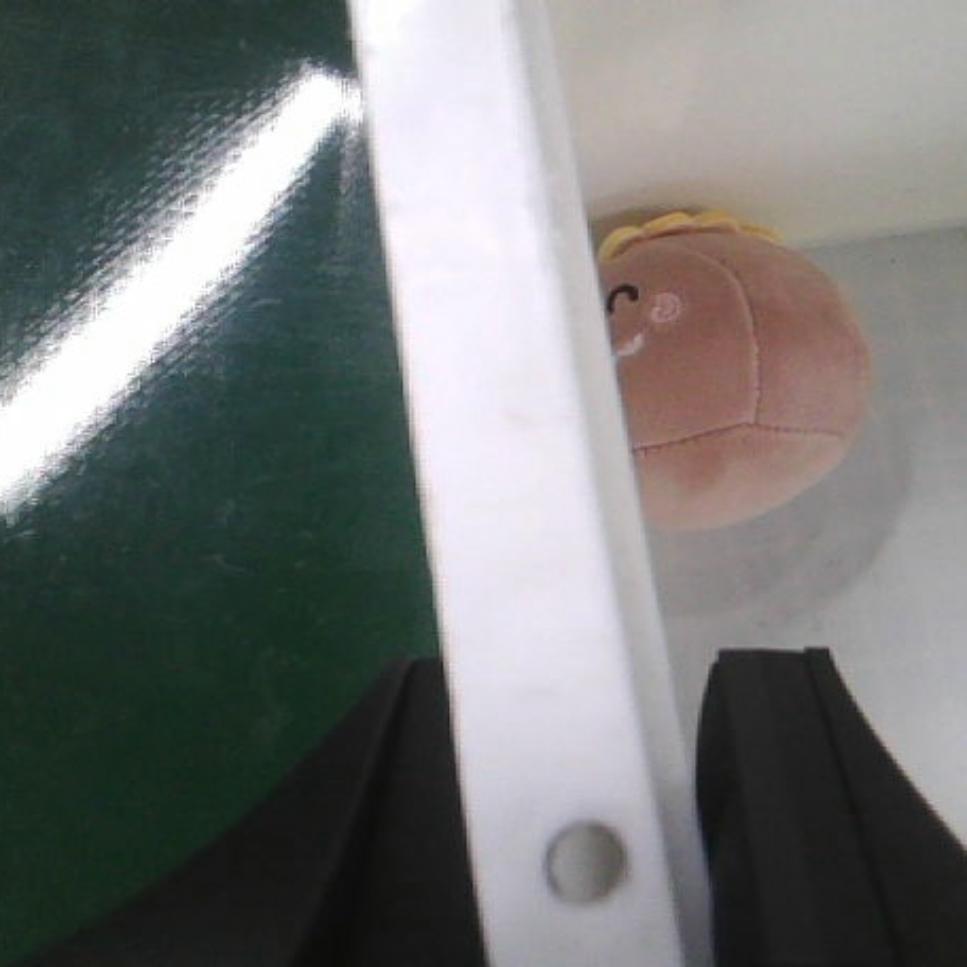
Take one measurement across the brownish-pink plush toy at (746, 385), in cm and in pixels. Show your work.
True span ≈ 7.4 cm
Edges: (715, 215), (769, 507)
Span in the image = √((769 - 715)² + (507 - 215)²) = 297 px
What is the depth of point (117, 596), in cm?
29.5
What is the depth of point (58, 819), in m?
0.28
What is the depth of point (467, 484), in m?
0.10
